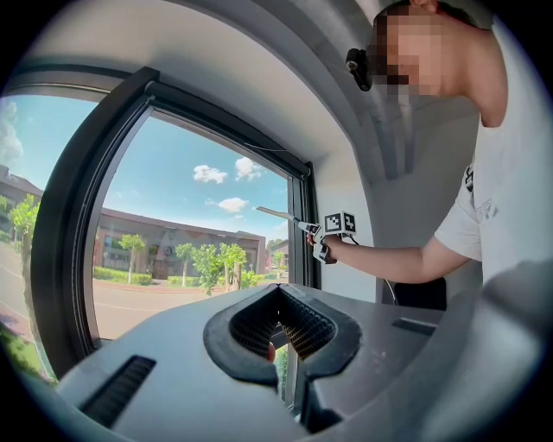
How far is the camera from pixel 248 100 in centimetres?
41.5

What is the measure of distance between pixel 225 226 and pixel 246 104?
510mm

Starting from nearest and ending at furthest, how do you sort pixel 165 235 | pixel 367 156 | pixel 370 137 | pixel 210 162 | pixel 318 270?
pixel 165 235
pixel 210 162
pixel 318 270
pixel 370 137
pixel 367 156

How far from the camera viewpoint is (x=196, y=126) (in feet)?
1.24

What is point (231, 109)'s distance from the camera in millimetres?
444

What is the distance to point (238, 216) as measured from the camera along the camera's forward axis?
1.628 ft

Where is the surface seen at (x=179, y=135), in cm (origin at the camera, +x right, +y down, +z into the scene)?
(-34.7, -29.9, 35.4)

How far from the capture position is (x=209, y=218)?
0.42 metres

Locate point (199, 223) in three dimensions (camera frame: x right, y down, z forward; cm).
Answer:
(-25.2, 1.1, 38.9)

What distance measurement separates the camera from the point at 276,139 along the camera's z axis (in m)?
0.62

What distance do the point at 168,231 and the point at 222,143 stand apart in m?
0.39

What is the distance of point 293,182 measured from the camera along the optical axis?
0.76 metres

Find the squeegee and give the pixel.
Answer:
[278, 212]

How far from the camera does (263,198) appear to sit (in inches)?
23.55

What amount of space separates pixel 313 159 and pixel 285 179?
9.13 inches

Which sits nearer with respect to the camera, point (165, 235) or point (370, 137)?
point (165, 235)

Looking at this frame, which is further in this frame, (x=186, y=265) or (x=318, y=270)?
(x=318, y=270)

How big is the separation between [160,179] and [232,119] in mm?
338
